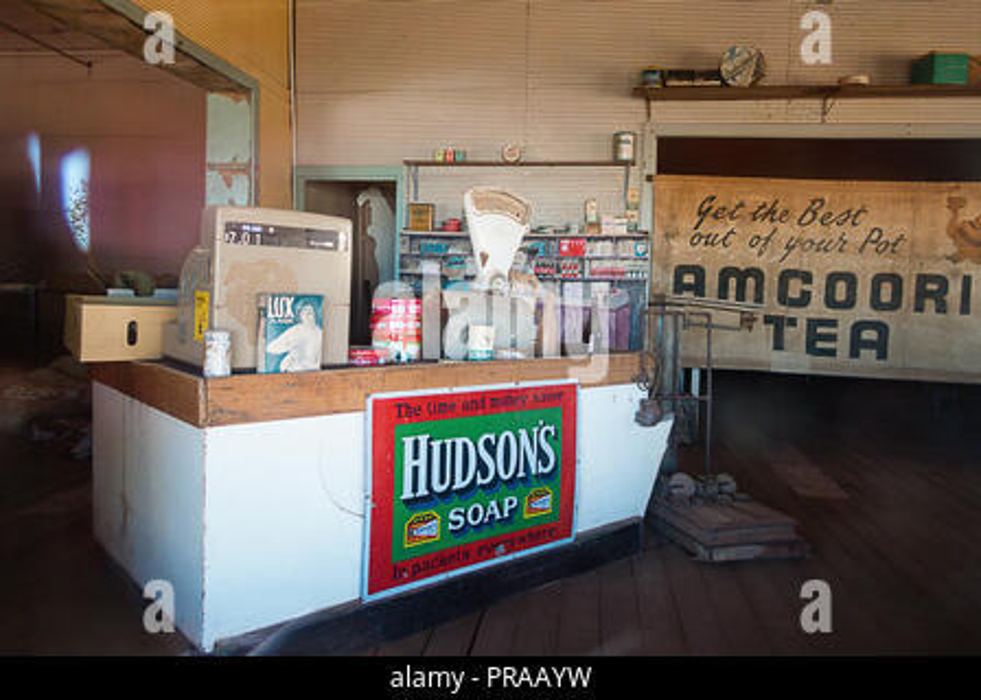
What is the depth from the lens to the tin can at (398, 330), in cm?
215.6
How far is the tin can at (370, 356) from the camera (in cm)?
205.9
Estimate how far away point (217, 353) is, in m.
1.664
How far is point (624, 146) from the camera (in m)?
5.340
